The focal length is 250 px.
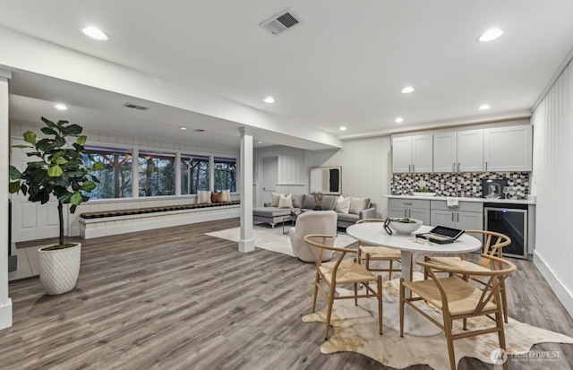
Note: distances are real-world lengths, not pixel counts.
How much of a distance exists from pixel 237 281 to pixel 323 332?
1.45 meters

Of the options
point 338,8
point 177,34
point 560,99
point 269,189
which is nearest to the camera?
point 338,8

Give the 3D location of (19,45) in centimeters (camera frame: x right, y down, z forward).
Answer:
(-235, -123, 223)

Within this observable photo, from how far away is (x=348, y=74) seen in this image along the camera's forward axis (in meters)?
3.07

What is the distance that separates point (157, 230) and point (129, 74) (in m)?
4.67

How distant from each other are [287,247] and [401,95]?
3.21 meters

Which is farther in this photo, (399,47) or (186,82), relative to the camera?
(186,82)

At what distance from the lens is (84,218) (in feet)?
18.4

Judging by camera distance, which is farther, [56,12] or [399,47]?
[399,47]

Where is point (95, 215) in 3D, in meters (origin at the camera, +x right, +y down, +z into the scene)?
(-4.32, 0.69, 5.74)

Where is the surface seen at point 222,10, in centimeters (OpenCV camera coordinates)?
(-49, -133, 194)

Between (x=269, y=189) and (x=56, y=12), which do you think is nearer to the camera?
(x=56, y=12)

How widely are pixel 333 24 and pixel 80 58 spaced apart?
2.52 m

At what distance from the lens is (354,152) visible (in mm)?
7016

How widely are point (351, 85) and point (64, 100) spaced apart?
3.57m

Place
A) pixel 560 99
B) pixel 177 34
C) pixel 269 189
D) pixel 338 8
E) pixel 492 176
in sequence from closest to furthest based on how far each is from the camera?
1. pixel 338 8
2. pixel 177 34
3. pixel 560 99
4. pixel 492 176
5. pixel 269 189

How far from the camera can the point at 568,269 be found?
2559 mm

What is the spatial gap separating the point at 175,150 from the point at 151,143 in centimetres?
73

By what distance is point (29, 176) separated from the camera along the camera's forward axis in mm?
2721

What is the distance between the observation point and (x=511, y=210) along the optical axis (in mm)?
4277

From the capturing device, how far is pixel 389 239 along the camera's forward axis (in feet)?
7.36

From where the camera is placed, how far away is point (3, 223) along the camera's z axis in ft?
7.23

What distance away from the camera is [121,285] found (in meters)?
3.15
